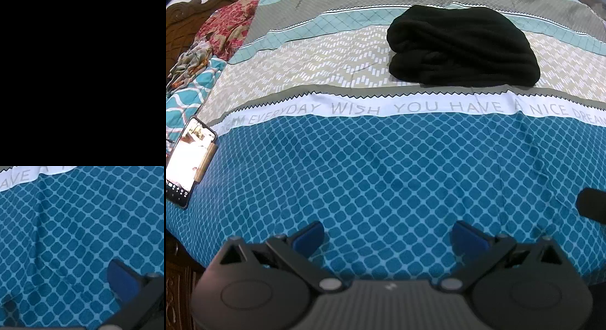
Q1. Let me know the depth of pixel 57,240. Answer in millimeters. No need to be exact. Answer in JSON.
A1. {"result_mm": 206}

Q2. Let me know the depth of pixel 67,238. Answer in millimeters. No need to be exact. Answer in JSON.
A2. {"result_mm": 204}

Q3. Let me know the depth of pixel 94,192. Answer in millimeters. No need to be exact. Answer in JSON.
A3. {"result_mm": 211}

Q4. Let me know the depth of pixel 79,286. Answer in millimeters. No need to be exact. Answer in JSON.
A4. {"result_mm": 185}

